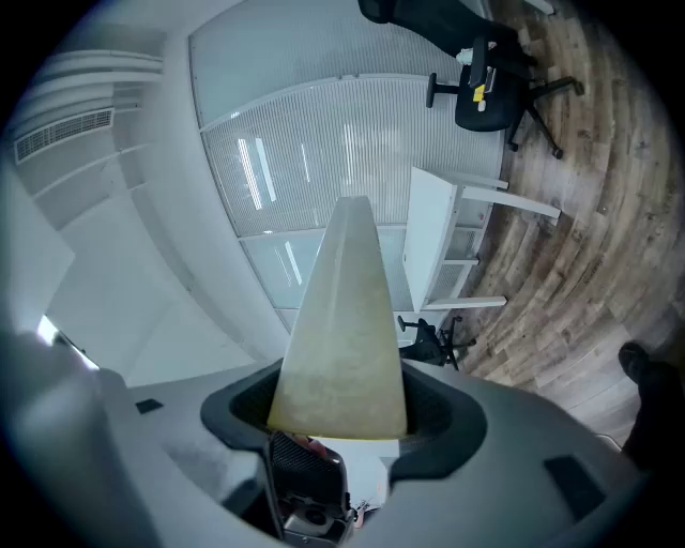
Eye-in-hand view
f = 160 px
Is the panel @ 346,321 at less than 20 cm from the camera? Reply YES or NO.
YES
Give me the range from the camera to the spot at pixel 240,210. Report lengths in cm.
I'd estimate 123.6 cm.
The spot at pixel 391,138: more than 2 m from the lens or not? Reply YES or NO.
NO
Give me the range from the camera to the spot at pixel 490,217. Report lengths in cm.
100.6 cm from the camera.
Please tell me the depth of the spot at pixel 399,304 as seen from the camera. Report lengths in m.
It's 1.768 m away.
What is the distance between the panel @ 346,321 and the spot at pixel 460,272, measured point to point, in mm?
About 1715 mm apart.
